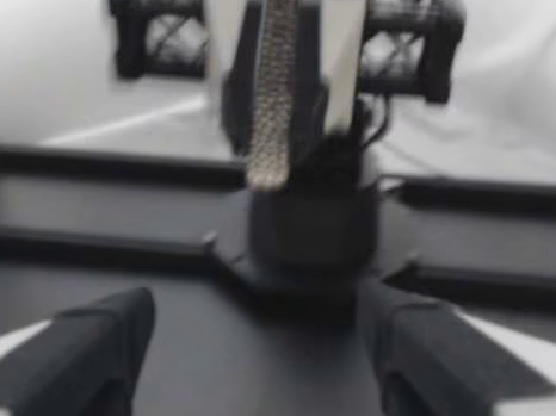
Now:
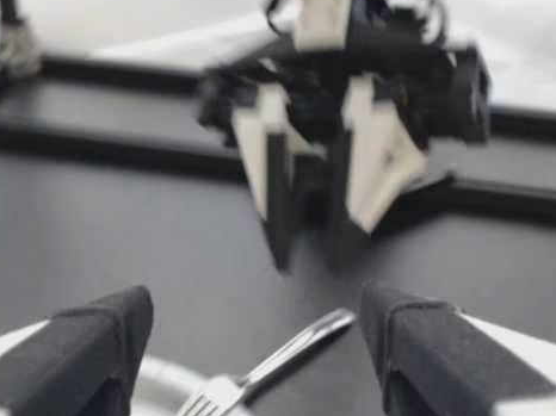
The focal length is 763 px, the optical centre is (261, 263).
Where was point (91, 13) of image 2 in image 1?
[46, 100]
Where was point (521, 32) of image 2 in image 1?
[485, 99]
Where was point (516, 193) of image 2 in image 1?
[482, 283]
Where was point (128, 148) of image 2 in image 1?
[81, 251]
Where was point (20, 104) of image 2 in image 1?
out of view
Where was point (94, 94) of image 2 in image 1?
[49, 189]
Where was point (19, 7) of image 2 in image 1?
out of view
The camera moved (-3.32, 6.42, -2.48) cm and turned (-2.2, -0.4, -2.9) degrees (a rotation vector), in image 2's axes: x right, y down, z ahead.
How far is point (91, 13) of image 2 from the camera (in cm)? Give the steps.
Same point in image 1: (46, 100)
Lens distortion: small
Without the rotation = (46, 100) rotated by (2.2, 0.4, 2.9) degrees = (59, 59)
Parallax in y = 59 - 13 = 46 px
Pixels from centre = 59 - 263 = -204 px
Depth = (focal length · move down - pixels from centre · move ahead) / parallax = (763 · 6.42 - (-204) · (-2.48)) / 46 = (4898.46 - 505.92) / 46 = 4392.54 / 46 = 95.5 cm
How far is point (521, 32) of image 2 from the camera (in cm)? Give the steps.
Same point in image 1: (485, 99)
Lens distortion: small
Without the rotation = (485, 99) rotated by (2.2, 0.4, 2.9) degrees = (502, 80)
Parallax in y = 80 - 32 = 48 px
Pixels from centre = 80 - 263 = -183 px
Depth = (focal length · move down - pixels from centre · move ahead) / parallax = (763 · 6.42 - (-183) · (-2.48)) / 48 = (4898.46 - 453.84) / 48 = 4444.62 / 48 = 92.6 cm
